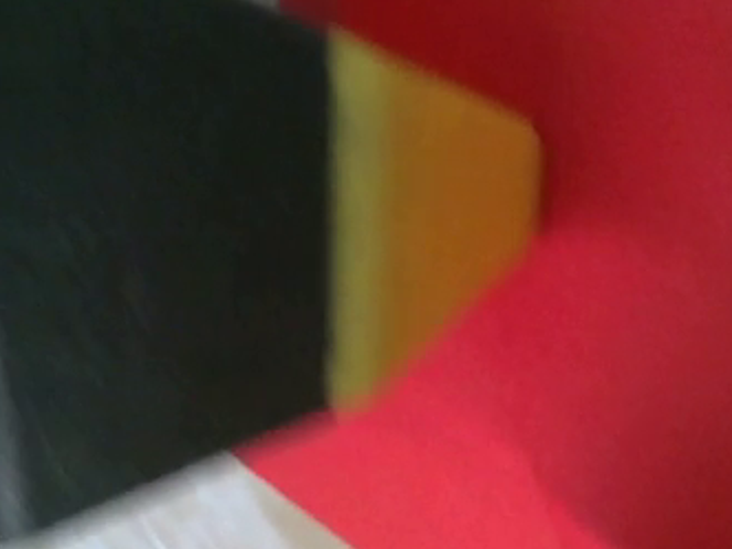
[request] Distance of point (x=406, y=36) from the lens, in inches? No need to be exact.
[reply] ~5 in.
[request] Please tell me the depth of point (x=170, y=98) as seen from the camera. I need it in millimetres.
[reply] ~69 mm.
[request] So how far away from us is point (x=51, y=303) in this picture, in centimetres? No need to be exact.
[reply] ~7 cm.
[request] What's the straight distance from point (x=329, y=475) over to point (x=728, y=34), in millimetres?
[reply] ~90 mm.
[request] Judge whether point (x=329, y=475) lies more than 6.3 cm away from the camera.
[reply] Yes.
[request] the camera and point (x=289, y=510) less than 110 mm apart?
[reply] No.
